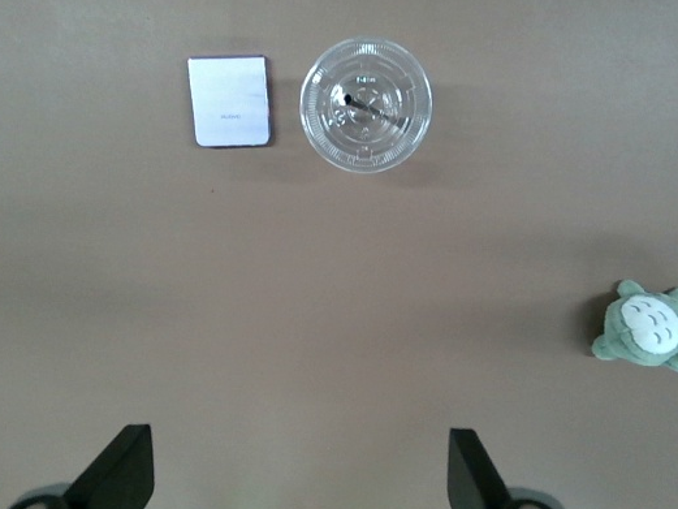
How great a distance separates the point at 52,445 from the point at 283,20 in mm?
580

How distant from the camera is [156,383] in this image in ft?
1.980

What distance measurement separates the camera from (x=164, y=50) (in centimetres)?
50.3

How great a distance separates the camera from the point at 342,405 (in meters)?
0.607

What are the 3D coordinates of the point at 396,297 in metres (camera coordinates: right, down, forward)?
(0.065, 0.048, 0.569)

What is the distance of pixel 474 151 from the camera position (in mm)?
524

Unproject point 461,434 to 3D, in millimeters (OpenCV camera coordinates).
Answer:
(35, 51, 143)

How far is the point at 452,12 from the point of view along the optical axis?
0.489 metres

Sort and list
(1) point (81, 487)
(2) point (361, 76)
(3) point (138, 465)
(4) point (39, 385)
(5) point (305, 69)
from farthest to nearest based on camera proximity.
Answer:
(4) point (39, 385)
(5) point (305, 69)
(2) point (361, 76)
(3) point (138, 465)
(1) point (81, 487)

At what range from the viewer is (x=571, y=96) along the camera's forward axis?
0.507 m

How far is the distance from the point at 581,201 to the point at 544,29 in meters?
0.179

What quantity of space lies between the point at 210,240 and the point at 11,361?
0.964ft

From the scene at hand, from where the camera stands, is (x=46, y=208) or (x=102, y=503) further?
(x=46, y=208)

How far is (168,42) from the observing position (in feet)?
1.642

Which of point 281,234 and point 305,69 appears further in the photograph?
point 281,234

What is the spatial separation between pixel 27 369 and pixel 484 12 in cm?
64.8

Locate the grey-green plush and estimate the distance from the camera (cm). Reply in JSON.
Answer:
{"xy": [650, 328], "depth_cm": 50.7}

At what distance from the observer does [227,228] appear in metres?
0.551
